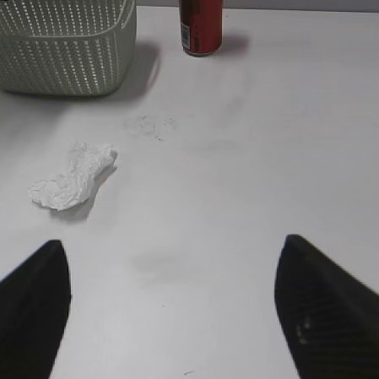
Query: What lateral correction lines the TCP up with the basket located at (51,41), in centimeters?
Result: Relative to the jaws, the side-to-side position of the basket located at (51,41) is 12.3 centimeters to the left.
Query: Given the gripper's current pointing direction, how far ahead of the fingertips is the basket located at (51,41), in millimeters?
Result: Moving straight along its axis, the tool tip reaches the level of the basket located at (51,41) after 367 millimeters.
